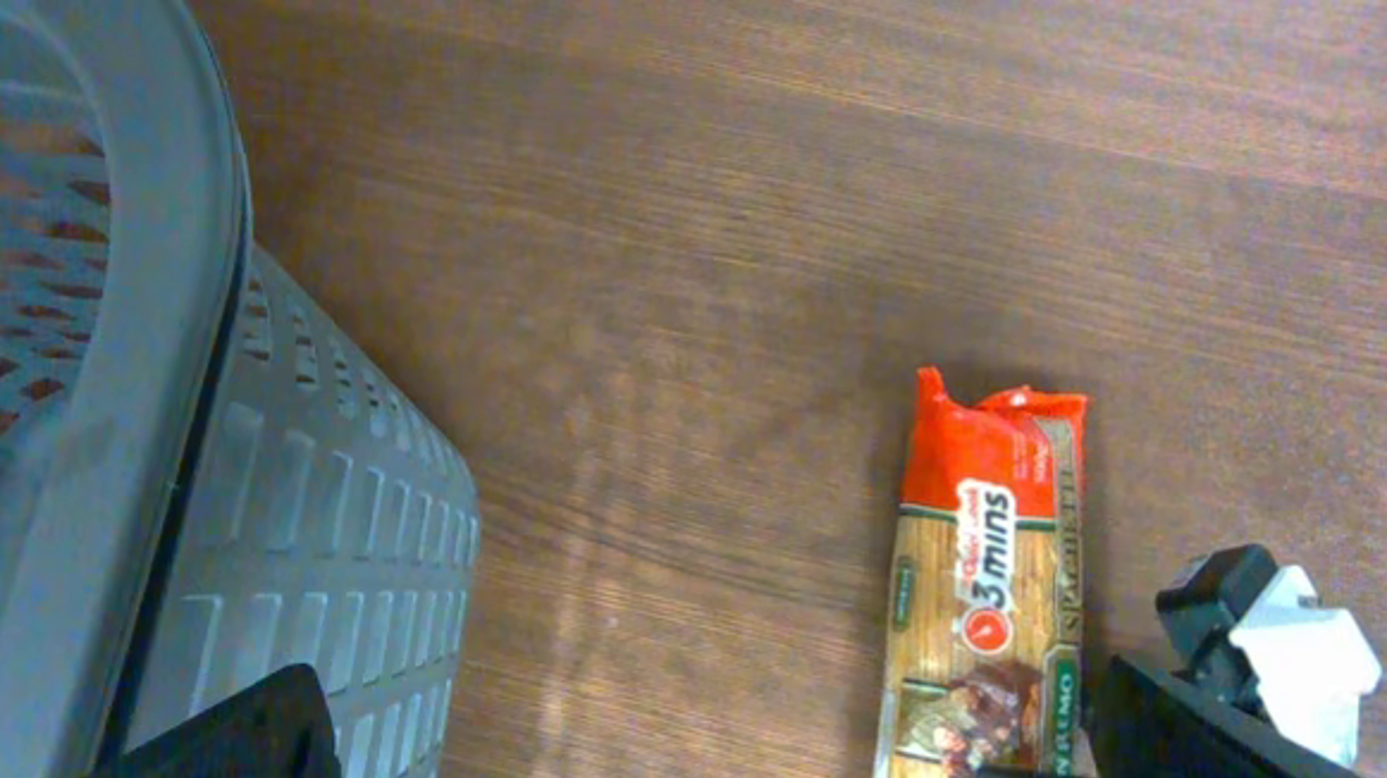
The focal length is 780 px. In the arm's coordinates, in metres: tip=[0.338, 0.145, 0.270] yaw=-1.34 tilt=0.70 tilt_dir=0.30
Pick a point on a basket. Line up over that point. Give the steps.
Basket: pixel (94, 478)
Spot straight below the gripper: (746, 644)
Offset right in the image: about -0.093 m
Offset up in the image: about 0.030 m
Image right, in the arm's axes = (cos(yaw), sin(yaw)) = (cos(-1.34), sin(-1.34)) = (0.229, -0.973)
Image up, in the arm's axes = (-sin(yaw), cos(yaw)) = (0.973, 0.229)
Move = offset right * image right + offset up * image up = -0.093 * (0.229, -0.973) + 0.030 * (0.973, 0.229) = (0.008, 0.097) m
New position = tip + move = (0.338, 0.145) + (0.008, 0.097) = (0.346, 0.242) m
Length of the move = sqrt(0.008^2 + 0.097^2) = 0.097 m
Lined up to begin with (within 0.02 m)? 0.097 >= 0.02, so no
